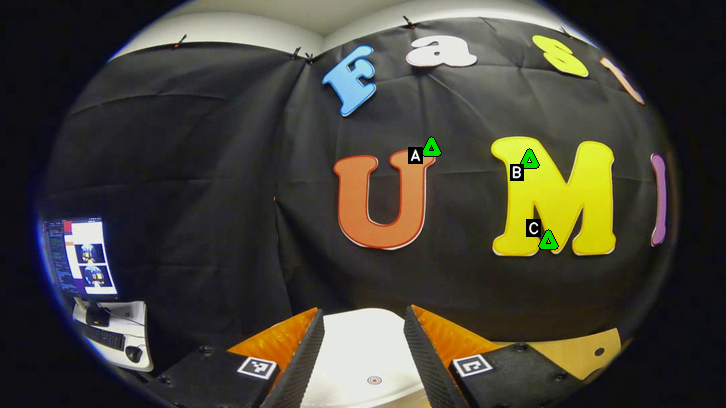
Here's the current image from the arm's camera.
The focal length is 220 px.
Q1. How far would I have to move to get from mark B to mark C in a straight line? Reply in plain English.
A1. 8.1 in

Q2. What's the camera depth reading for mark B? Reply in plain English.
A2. 14.1 in.

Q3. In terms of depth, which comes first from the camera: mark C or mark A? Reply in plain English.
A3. Looks like mark C.

